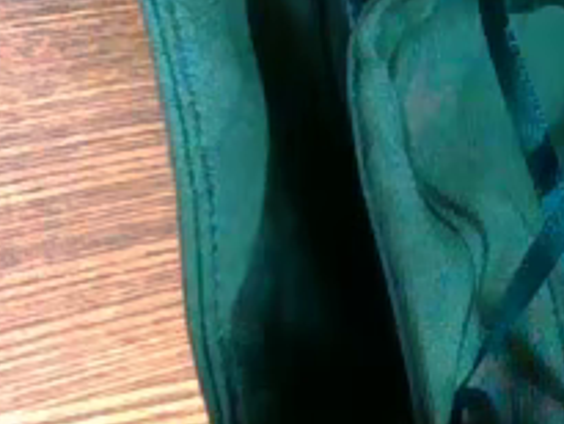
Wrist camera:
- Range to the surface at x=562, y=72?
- 18.7cm.
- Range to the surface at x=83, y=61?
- 16.9cm.
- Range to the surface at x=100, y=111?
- 17.4cm.
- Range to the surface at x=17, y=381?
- 19.8cm.
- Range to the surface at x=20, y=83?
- 16.9cm.
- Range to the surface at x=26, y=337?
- 19.4cm.
